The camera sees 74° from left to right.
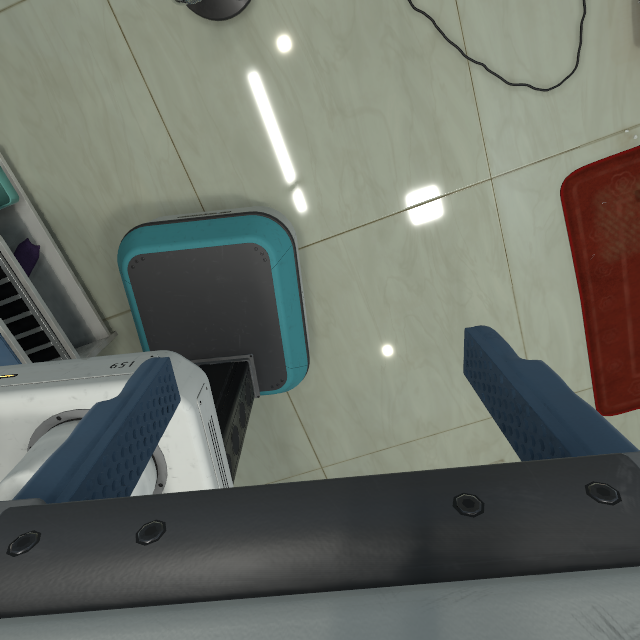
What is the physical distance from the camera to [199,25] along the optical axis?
1.051m

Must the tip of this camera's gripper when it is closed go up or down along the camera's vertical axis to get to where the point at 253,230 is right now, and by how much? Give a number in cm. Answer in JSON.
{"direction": "up", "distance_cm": 22.9}

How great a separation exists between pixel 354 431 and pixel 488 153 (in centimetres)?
99.1

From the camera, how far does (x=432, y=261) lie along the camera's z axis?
128.5 cm

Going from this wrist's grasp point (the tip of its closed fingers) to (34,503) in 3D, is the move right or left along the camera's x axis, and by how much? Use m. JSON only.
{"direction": "left", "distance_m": 0.060}

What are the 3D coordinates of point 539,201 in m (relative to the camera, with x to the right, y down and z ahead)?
(0.635, -0.343, 1.222)

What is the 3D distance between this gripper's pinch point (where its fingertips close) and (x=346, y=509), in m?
0.096

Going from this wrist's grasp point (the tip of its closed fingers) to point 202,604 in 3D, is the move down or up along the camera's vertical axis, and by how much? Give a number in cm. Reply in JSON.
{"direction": "down", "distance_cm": 2.1}

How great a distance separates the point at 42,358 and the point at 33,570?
1.288 metres

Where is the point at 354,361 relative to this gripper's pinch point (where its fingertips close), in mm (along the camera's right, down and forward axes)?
(116, 121, 1248)

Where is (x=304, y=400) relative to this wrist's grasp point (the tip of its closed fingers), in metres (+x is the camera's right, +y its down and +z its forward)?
(-0.053, 0.262, 1.304)

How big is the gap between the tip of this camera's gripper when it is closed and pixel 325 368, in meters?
1.266

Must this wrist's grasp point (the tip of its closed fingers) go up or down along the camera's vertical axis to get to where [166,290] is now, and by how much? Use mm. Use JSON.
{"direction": "up", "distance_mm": 89}

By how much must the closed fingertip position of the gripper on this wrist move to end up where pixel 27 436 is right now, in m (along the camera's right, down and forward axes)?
(-0.343, 0.120, 0.334)

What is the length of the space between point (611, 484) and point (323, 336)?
1309 millimetres

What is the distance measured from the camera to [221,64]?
1.083 metres

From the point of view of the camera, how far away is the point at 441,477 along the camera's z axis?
0.072m

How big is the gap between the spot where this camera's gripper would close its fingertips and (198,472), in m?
0.424

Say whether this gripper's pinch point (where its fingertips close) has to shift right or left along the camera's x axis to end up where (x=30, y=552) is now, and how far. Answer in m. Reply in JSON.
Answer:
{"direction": "left", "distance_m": 0.045}

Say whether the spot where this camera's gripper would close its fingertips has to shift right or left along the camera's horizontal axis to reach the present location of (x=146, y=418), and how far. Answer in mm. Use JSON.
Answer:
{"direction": "left", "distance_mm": 55}
